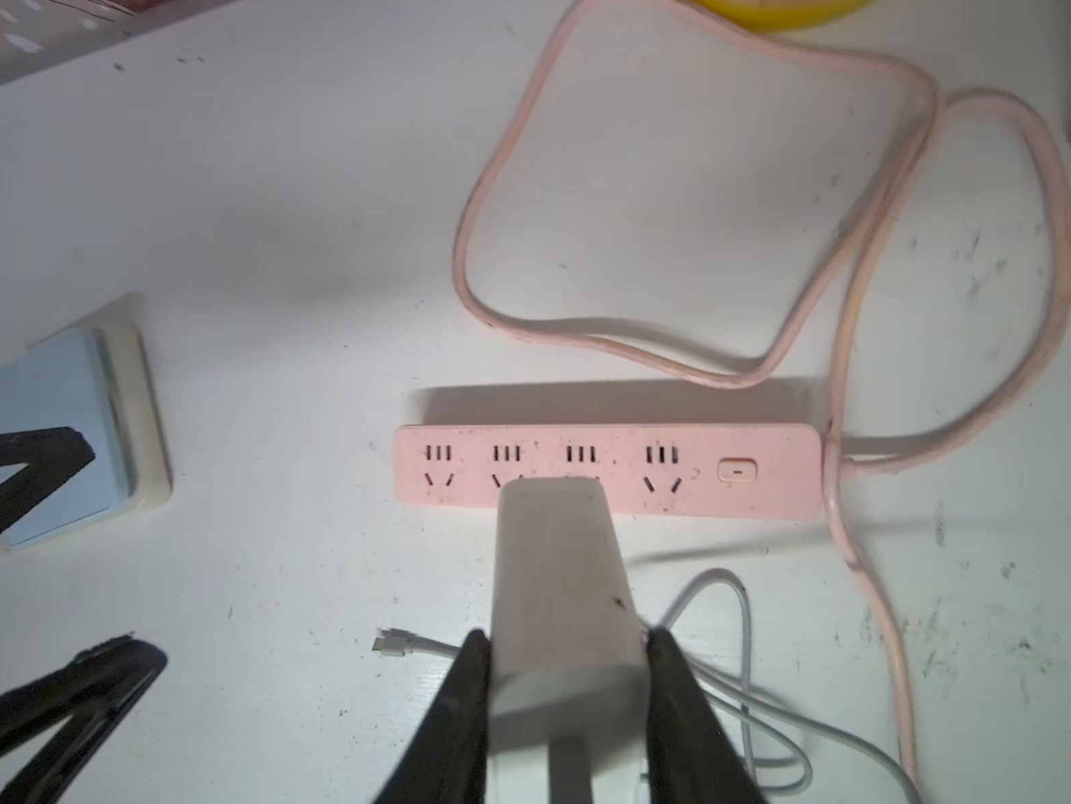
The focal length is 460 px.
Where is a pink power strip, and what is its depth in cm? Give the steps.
Pixel: (713, 471)
Opposite edges: (395, 472), (820, 472)
Apparent size = 820 − 395 = 425 px
Actual size ≈ 22.7 cm
Depth = focal length × actual size ÷ apparent size = 460 × 22.7 ÷ 425 = 24.6 cm
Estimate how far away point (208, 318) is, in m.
0.34
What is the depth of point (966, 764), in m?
0.23
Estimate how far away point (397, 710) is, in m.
0.30
